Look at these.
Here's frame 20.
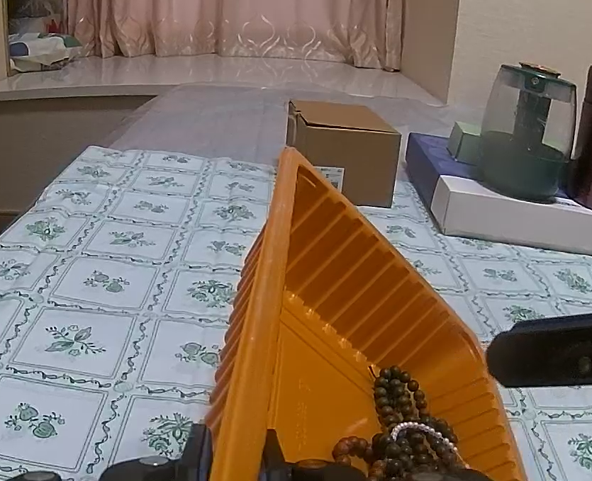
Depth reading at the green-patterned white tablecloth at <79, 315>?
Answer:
about 40.8 cm
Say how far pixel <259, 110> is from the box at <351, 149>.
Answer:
about 50.2 cm
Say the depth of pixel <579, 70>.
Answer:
about 141.6 cm
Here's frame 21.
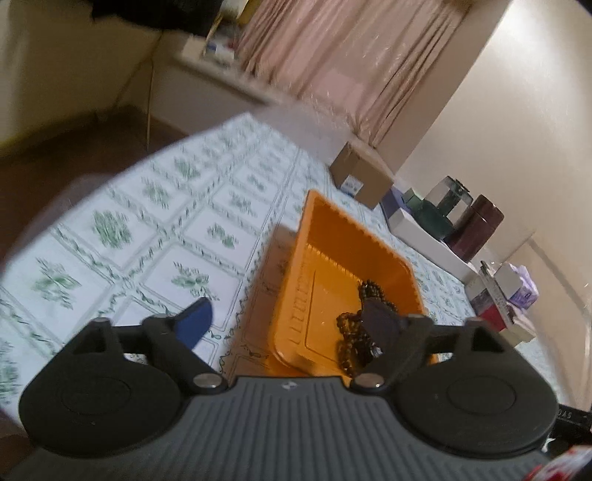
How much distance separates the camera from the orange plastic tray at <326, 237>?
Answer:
about 40.1 cm
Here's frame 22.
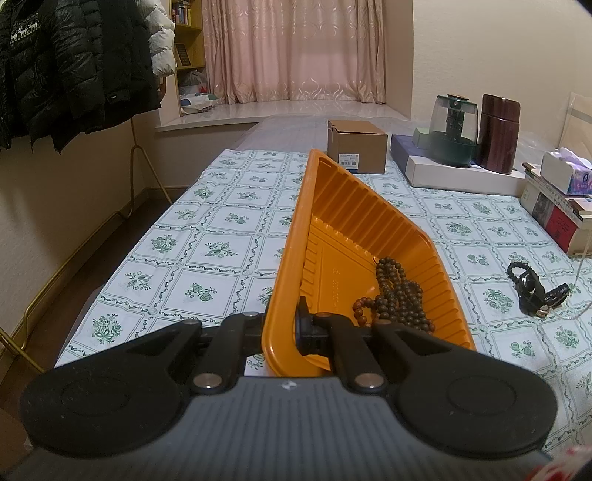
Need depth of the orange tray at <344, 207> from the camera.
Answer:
about 33.4 cm
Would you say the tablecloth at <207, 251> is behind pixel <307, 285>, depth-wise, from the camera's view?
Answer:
yes
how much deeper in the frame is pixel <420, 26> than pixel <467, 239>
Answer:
about 61.7 cm
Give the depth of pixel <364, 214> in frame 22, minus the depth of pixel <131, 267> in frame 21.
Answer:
12.2 cm
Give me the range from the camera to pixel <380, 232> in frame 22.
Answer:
about 34.8 cm
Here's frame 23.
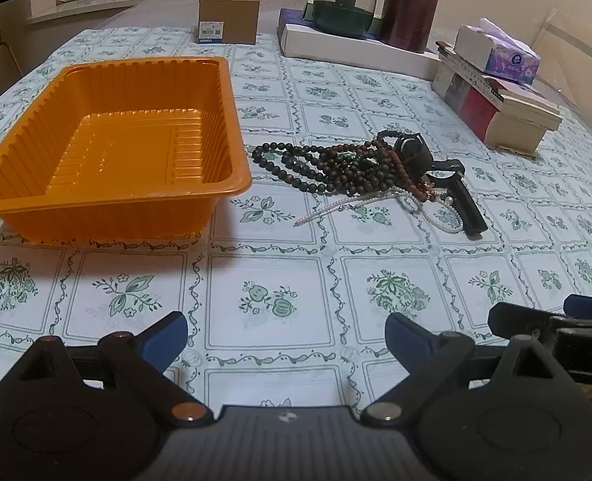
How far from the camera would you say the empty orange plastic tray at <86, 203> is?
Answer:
about 17.4 cm
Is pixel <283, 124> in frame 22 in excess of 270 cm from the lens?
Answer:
no
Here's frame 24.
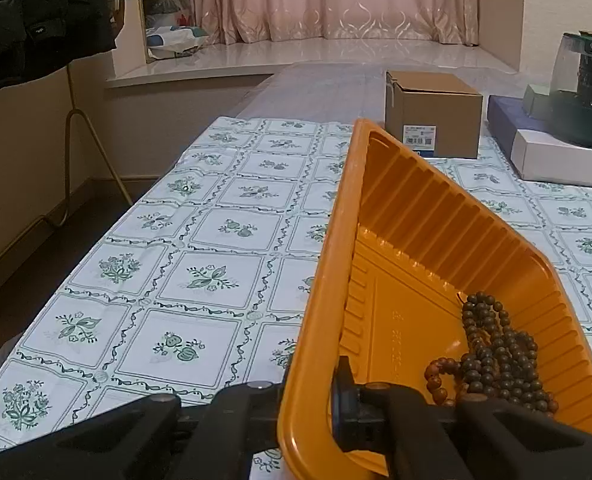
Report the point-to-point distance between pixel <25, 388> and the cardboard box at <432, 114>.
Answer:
about 60.3 cm
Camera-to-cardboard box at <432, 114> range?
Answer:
about 61.5 cm
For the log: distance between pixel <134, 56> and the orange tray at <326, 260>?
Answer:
about 182.1 cm
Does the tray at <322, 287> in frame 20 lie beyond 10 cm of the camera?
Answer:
yes
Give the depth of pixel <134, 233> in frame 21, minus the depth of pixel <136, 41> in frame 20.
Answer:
-180.5 cm
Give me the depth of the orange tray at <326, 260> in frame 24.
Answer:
about 16.2 cm
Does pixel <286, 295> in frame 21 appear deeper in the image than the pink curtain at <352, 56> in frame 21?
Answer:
no
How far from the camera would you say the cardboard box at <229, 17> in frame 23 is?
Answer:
about 55.6 cm
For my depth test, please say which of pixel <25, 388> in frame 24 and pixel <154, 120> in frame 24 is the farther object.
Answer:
pixel <154, 120> in frame 24
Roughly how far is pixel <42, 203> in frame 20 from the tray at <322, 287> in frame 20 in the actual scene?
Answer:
about 41.4 cm
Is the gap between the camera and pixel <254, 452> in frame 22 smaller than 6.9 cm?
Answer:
yes
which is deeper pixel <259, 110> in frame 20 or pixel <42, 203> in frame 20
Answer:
pixel <259, 110> in frame 20
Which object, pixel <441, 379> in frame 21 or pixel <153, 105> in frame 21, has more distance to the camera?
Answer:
pixel <153, 105> in frame 21
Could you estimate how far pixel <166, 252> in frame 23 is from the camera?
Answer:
about 23.8 cm
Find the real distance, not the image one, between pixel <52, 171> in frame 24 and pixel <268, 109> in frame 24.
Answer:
about 102.7 cm
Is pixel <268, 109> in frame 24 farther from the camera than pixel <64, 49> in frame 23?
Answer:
yes
